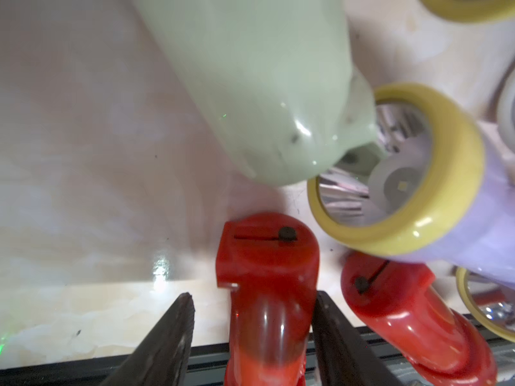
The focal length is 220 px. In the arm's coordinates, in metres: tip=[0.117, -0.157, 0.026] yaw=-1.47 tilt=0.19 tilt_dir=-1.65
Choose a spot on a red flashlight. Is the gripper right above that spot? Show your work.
Red flashlight: at (267, 267)
Spot straight below the gripper: (249, 307)
Error right in the image ≈ 0.004 m
Error up in the image ≈ 0.035 m
Image right, in the arm's axes = (cos(yaw), sin(yaw)) = (cos(-1.47), sin(-1.47)) = (0.101, -0.995)
Image up, in the arm's axes = (-sin(yaw), cos(yaw)) = (0.995, 0.101)
Move = error right · image right + error up · image up = 0.004 · (0.101, -0.995) + 0.035 · (0.995, 0.101) = (0.035, 0.000) m
New position = tip + move = (0.117, -0.157) + (0.035, 0.000) = (0.152, -0.157) m
Distance to move = √(0.035² + 0.000²) = 0.035 m
Lined up (within 0.02 m)? 0.035 ≥ 0.02, so no
